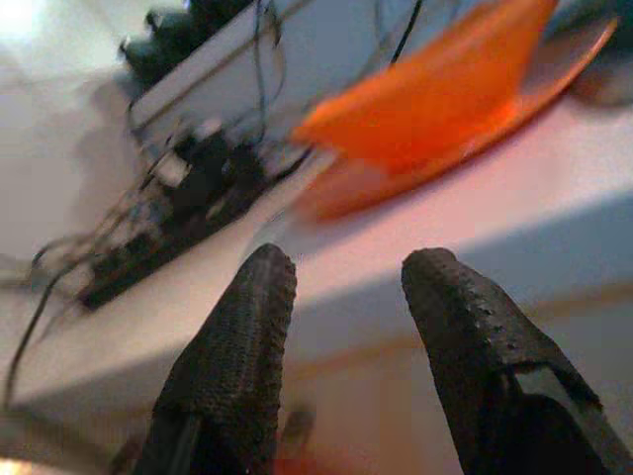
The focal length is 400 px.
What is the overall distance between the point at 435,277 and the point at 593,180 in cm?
11.7

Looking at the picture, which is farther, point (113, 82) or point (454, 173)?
point (113, 82)

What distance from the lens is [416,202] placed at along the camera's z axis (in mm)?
231

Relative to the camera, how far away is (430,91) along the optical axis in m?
0.194

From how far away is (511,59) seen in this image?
19.2 cm

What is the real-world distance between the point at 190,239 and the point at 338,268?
1.201 feet

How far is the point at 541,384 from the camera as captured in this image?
0.058 m

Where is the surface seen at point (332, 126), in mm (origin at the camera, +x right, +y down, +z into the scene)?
(7, -57, 206)

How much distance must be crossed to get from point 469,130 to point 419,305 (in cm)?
16.0

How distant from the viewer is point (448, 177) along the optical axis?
0.233m

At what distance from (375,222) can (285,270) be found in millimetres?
151

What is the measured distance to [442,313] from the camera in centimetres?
7.9

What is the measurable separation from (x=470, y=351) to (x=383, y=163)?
17.9cm

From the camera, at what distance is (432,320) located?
0.085 metres

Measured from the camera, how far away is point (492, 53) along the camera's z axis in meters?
0.184

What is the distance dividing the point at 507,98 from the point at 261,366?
205 millimetres

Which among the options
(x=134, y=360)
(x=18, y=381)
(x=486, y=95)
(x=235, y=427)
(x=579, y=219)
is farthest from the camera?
(x=18, y=381)

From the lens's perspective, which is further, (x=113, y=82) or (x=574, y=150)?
(x=113, y=82)

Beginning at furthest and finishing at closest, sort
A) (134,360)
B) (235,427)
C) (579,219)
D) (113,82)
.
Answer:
(113,82) → (134,360) → (579,219) → (235,427)

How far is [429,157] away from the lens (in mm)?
235

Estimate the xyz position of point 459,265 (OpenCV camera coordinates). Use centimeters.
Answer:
(3.0, 0.6, 8.6)

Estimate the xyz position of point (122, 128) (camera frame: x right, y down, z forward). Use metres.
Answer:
(-0.379, -0.212, 0.775)

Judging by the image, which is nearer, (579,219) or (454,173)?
(579,219)
